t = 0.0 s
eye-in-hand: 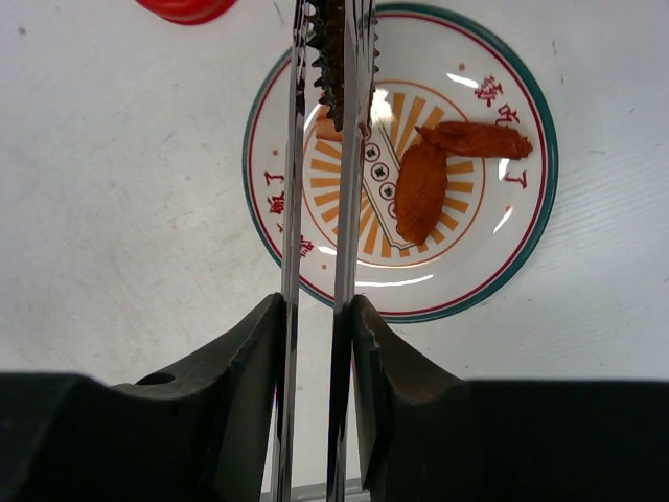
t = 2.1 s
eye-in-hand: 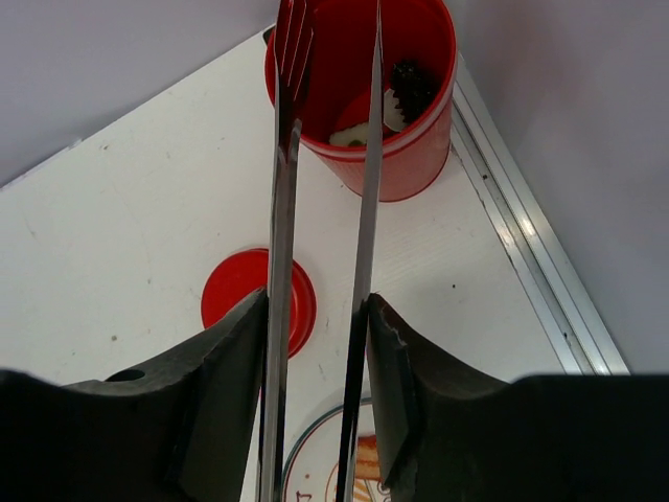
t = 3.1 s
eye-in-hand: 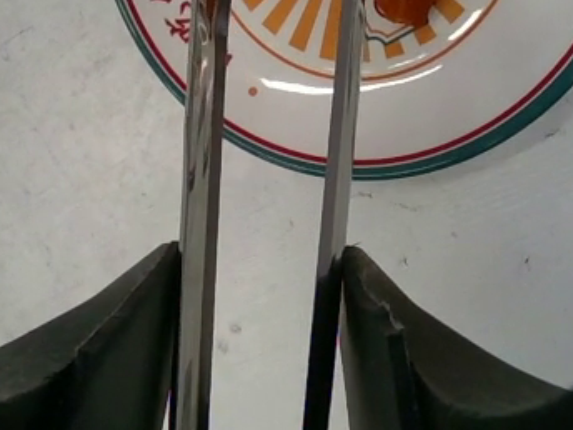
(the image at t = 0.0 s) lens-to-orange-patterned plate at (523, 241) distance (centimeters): 25
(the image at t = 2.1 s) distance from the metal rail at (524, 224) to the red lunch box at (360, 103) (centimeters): 18
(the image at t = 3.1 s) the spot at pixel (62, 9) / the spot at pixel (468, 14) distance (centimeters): 19
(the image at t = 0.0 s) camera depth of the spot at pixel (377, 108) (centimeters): 26
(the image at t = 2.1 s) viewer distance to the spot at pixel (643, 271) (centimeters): 24
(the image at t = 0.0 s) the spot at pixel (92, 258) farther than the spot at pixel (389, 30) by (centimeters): 16
